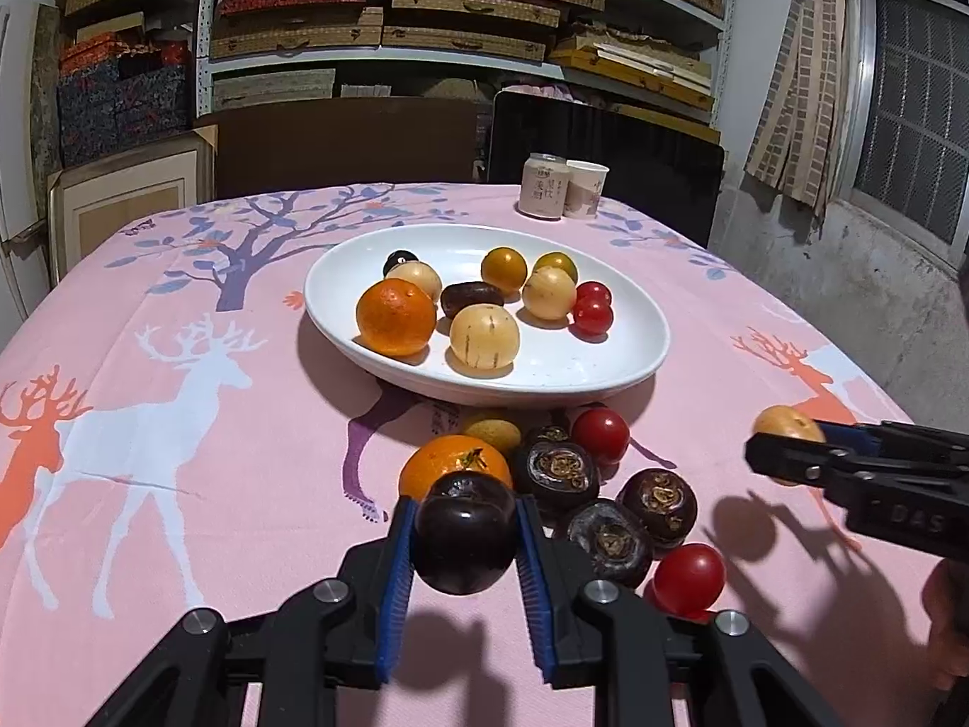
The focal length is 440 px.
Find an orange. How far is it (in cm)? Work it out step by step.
Position in the image: (393, 311)
Opposite edges: (358, 300), (430, 335)
Apparent size = √((430 - 358)² + (335 - 300)²) = 80 px
Actual size ≈ 4.6 cm
Depth = focal length · actual size / apparent size = 440 · 4.6 / 80 = 25.3 cm
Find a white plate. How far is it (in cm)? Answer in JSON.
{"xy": [559, 368], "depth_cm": 27.2}
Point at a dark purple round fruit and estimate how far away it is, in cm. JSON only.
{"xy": [613, 538], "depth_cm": 16.3}
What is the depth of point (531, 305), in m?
0.306
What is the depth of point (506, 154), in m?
1.212
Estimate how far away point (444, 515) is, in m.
0.102
